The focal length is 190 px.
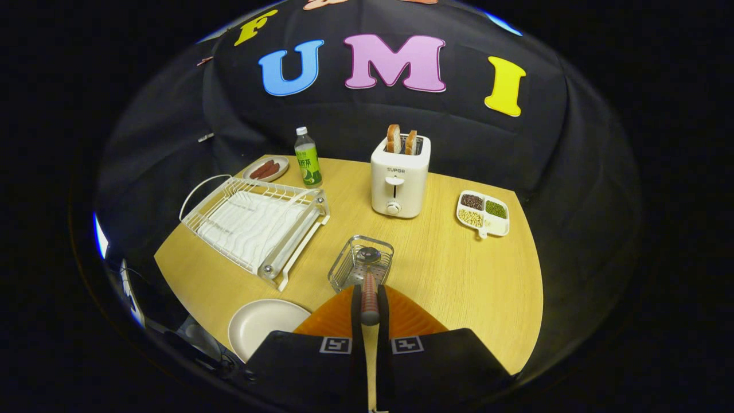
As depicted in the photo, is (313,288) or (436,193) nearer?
(313,288)

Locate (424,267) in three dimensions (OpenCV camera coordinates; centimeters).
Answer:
(9.8, 11.4, 33.1)

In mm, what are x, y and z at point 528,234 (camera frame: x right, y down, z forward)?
(414, 63, 363)

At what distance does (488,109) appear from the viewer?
0.446 metres

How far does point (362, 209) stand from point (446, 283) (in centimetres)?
27.3

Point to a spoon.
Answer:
(370, 287)

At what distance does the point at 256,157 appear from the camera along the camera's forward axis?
846 millimetres

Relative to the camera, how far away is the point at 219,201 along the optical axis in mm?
489

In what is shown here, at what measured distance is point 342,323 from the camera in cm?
8.5

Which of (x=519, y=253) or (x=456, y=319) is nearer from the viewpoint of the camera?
(x=456, y=319)

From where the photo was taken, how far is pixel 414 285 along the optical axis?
0.996 ft

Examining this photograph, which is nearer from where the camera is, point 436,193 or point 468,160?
point 436,193

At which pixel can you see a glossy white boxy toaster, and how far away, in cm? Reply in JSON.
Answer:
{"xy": [399, 178], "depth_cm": 35.2}

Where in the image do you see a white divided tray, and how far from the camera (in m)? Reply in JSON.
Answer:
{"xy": [483, 213], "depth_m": 0.406}

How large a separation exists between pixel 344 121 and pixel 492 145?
1.814 feet

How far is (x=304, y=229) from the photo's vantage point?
14.95 inches

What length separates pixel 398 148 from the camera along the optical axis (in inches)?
15.77

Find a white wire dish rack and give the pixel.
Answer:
(252,223)

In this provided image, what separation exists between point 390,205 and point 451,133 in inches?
16.31

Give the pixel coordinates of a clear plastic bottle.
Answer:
[307,157]

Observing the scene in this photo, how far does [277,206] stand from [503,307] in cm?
58.8

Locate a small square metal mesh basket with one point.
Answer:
[360,263]

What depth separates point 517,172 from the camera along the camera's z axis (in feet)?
1.900
